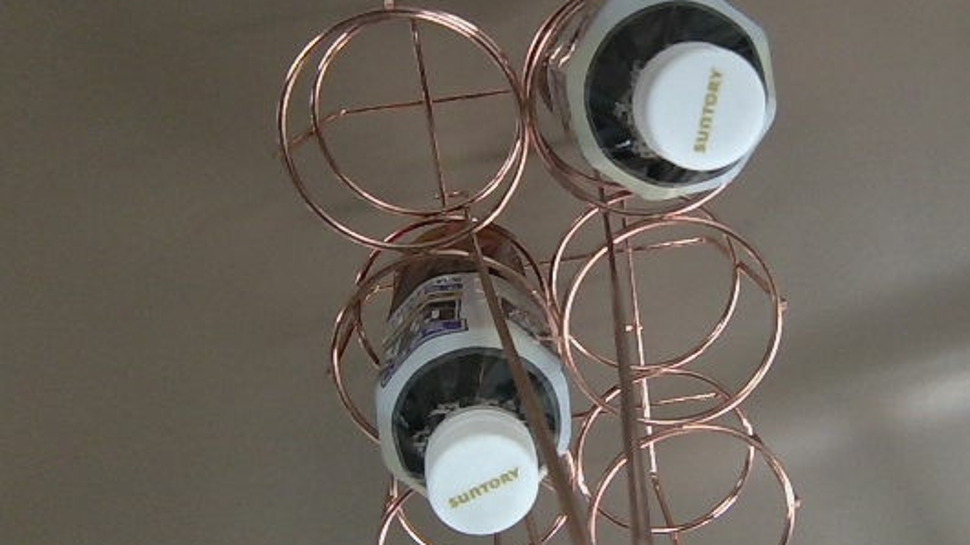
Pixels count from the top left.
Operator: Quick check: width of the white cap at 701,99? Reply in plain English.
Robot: The white cap at 701,99 measures 3.6cm across.
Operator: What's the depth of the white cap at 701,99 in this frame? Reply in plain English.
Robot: In camera coordinates, the white cap at 701,99 has a depth of 23.3cm.
